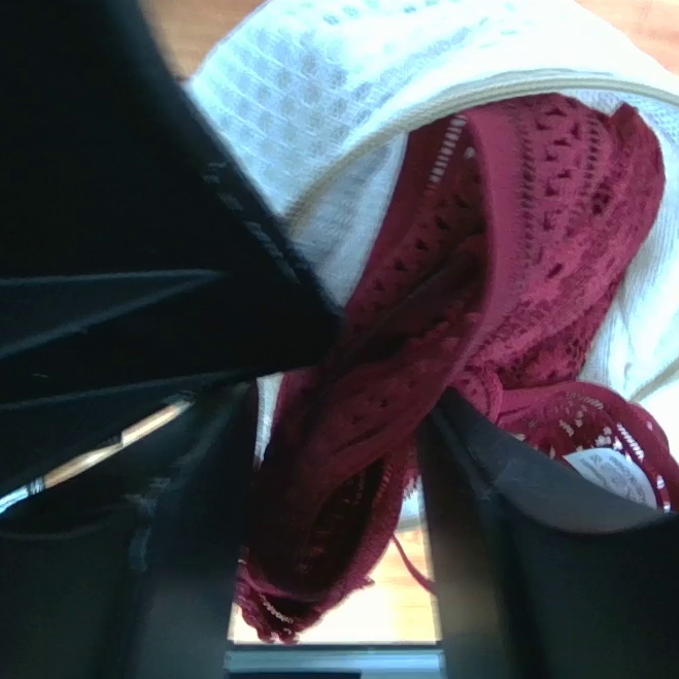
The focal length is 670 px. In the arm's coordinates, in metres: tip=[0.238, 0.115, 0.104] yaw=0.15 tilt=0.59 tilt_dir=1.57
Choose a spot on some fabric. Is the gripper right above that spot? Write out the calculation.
Fabric: at (521, 213)
Spot straight below the gripper: (330, 382)
Offset right in the image ~ 0.027 m
Offset up in the image ~ 0.043 m
Image right, in the arm's axes = (cos(yaw), sin(yaw)) = (cos(0.15), sin(0.15)) = (0.989, 0.149)
Image up, in the arm's axes = (-sin(yaw), cos(yaw)) = (-0.149, 0.989)
Move = offset right * image right + offset up * image up = 0.027 * (0.989, 0.149) + 0.043 * (-0.149, 0.989) = (0.020, 0.047) m
Target = tip + move = (0.238, 0.115) + (0.020, 0.047) = (0.258, 0.162) m
Length of the move = sqrt(0.020**2 + 0.047**2) = 0.051 m
Lined up (within 0.02 m)? 0.051 >= 0.02, so no
